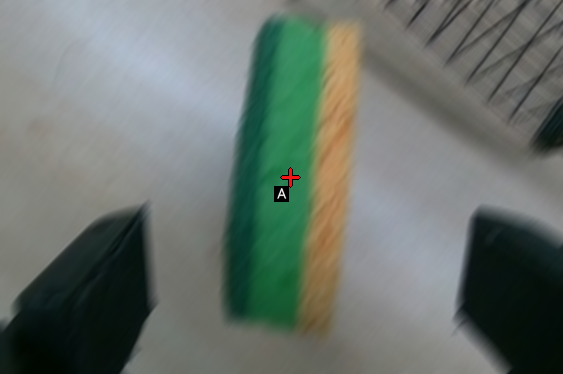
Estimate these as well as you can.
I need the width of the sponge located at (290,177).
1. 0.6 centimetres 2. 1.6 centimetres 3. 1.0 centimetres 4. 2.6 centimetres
4
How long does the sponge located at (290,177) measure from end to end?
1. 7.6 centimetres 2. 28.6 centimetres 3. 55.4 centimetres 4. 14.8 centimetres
1
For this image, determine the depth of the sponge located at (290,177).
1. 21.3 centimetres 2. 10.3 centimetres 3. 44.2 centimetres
2
